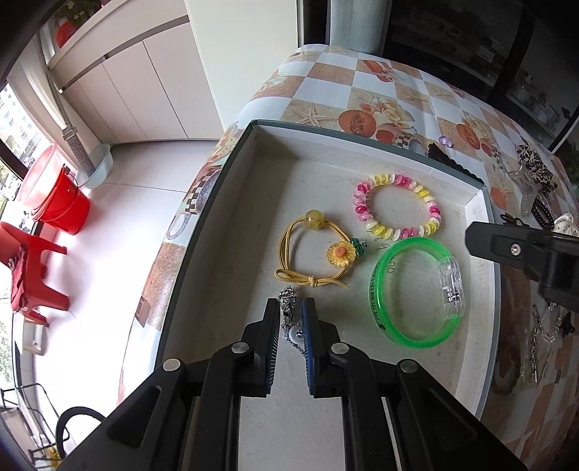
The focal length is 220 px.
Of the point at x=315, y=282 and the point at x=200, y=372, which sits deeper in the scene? The point at x=315, y=282
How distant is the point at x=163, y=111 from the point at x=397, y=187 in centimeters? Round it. Approximately 99 centimetres
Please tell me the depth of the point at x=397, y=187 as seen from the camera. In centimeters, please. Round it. Approximately 17 centimetres
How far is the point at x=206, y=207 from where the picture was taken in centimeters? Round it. Approximately 13 centimetres
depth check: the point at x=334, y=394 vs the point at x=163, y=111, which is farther The point at x=163, y=111
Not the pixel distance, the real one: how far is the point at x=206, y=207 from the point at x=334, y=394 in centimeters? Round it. Approximately 12 centimetres
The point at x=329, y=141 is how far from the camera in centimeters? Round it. Approximately 16 centimetres
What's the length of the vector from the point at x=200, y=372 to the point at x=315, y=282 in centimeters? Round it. Approximately 9 centimetres
